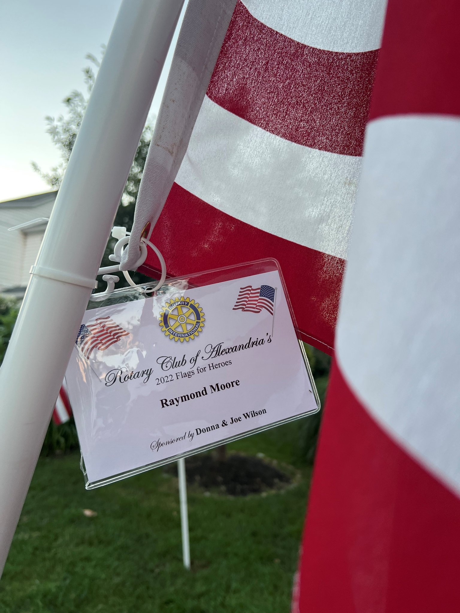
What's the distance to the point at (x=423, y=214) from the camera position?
~18.8 cm.
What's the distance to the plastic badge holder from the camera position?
~29.3 cm.
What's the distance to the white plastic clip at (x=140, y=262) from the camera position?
~28.6 cm.
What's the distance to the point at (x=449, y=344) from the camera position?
~18.5 cm.
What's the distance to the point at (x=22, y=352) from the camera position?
~24.5 cm.
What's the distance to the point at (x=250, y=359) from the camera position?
~30.1 cm.
